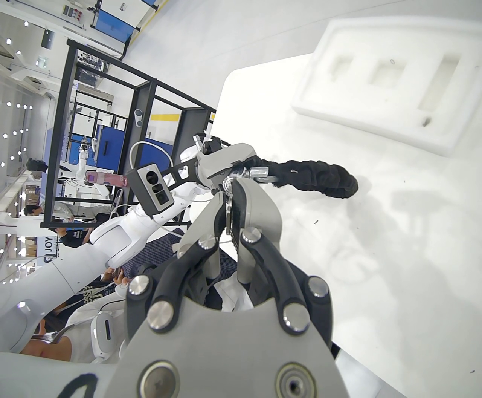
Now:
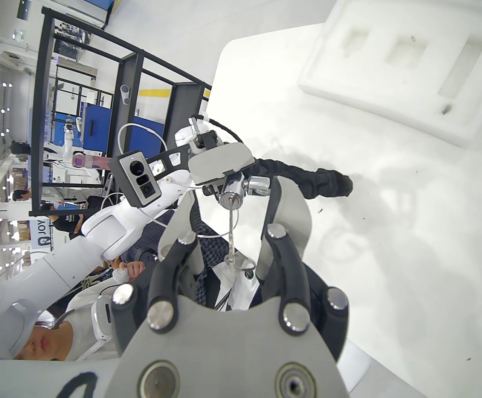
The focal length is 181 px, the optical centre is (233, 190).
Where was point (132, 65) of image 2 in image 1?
[146, 92]
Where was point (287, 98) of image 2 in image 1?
[283, 119]
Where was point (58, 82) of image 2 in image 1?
[76, 106]
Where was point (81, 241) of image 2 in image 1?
[88, 248]
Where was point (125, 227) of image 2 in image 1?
[130, 237]
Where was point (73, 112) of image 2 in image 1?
[89, 134]
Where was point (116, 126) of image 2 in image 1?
[128, 146]
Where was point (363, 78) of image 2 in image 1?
[349, 98]
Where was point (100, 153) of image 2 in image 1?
[111, 171]
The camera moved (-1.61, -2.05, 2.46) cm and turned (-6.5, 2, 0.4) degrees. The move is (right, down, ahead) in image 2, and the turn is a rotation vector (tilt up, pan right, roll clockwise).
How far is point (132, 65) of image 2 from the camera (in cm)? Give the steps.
In image 1: (146, 92)
Lens distortion: small
With the camera's turn undone = (146, 92) rotated by (6.5, -2, -0.4) degrees = (130, 62)
Shift in y = 62 - 65 = -3 px, too small to triangulate
Depth by eye ≈ 83.9 cm
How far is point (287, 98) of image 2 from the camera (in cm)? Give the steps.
In image 1: (283, 119)
Lens distortion: small
With the camera's turn undone = (283, 119) rotated by (6.5, -2, -0.4) degrees = (278, 95)
Shift in x = 278 - 287 = -9 px, too small to triangulate
Depth by eye ≈ 43.5 cm
